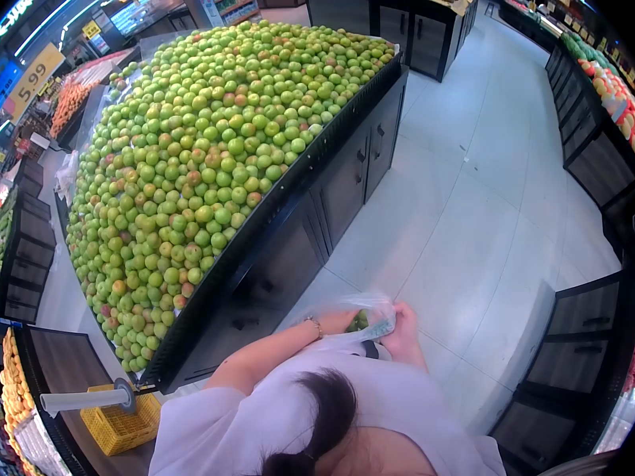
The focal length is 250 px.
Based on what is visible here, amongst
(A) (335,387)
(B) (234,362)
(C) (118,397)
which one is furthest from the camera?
(C) (118,397)

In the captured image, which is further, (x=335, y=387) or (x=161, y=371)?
(x=161, y=371)

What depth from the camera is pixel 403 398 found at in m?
0.208

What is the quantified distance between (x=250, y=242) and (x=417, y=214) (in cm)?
114.7

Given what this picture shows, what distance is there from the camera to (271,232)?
69.7 cm

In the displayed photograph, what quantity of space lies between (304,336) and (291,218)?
14.80 inches

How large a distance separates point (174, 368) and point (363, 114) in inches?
39.56

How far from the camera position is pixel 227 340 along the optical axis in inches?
30.03

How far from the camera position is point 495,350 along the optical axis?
1.084m

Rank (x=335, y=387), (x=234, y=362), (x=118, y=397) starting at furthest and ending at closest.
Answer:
(x=118, y=397) > (x=234, y=362) > (x=335, y=387)

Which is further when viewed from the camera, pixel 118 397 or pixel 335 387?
pixel 118 397

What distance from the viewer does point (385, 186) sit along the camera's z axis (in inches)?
59.09

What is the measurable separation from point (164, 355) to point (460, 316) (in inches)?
56.96

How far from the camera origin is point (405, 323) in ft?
1.239

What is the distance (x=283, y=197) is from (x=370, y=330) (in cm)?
42.1

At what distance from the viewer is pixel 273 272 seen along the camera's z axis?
2.762 feet

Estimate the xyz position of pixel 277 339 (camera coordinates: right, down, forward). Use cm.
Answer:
(-7.6, 20.0, 44.7)

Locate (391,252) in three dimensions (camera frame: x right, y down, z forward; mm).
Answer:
(433, 83, 1393)

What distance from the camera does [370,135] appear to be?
3.035 ft

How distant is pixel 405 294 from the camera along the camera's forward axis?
1283mm

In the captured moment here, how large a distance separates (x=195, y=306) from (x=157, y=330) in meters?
0.124

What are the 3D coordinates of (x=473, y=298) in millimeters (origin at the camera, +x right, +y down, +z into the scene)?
(945, 349, 1221)

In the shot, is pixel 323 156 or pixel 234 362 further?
pixel 323 156
